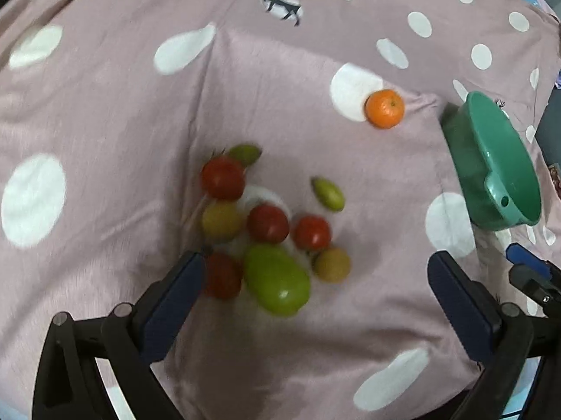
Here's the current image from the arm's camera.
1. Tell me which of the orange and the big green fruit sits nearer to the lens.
big green fruit
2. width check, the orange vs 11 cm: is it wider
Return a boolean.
False
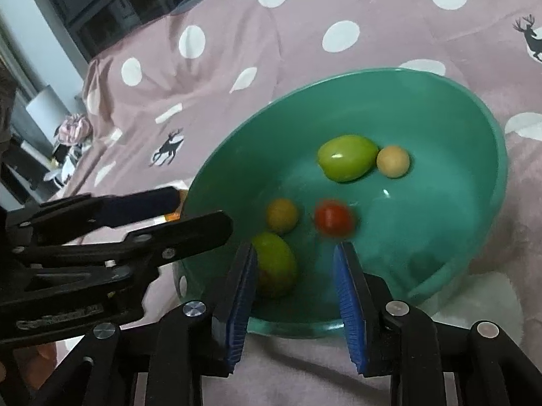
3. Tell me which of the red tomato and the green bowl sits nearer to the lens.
green bowl
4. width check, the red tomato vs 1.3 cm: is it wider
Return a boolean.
True
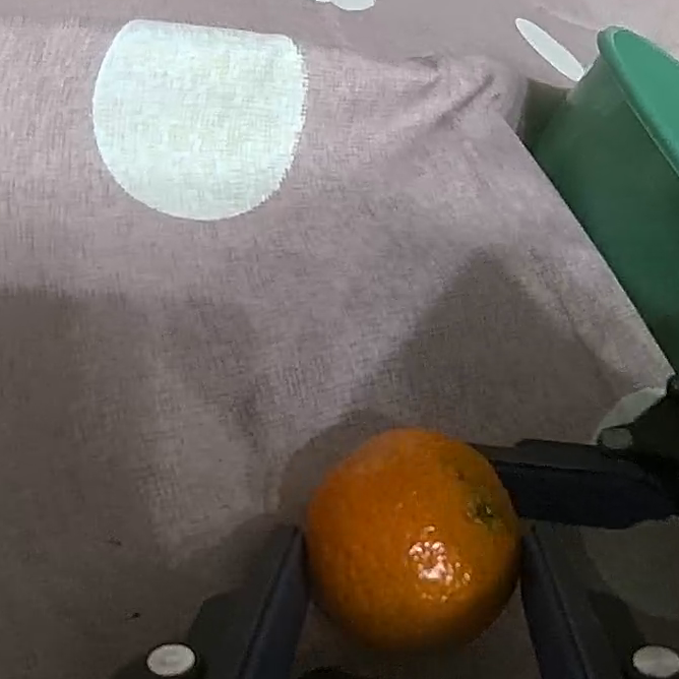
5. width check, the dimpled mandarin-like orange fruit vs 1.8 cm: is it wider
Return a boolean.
True
